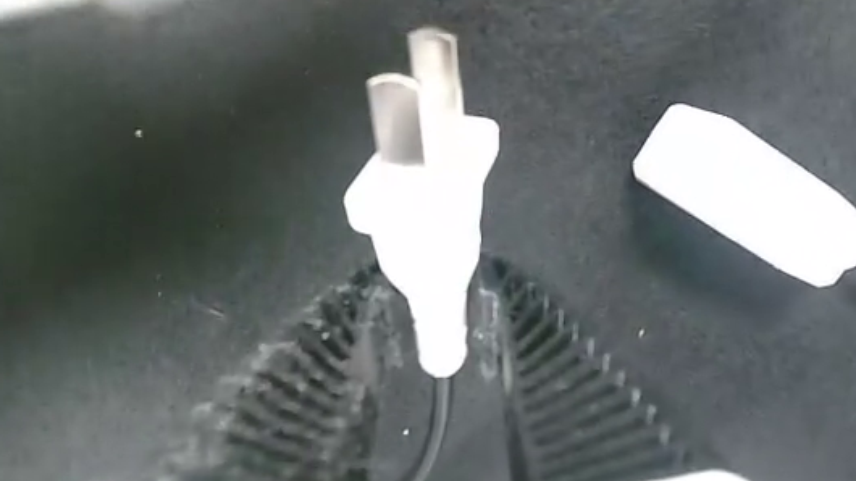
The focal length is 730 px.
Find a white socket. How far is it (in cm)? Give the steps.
Pixel: (750, 196)
Endpoints: (731, 239), (784, 156)
Size in the image = sqrt((784 - 731)^2 + (239 - 156)^2) = 98 px
Physical size ≈ 2.1 cm
Depth = focal length * physical size / size in the image = 730 * 2.1 / 98 = 15.6 cm
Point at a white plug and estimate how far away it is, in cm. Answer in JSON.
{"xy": [420, 199], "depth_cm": 11.0}
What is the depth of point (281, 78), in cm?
17.7
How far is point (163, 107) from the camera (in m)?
0.177
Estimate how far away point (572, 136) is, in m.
0.183
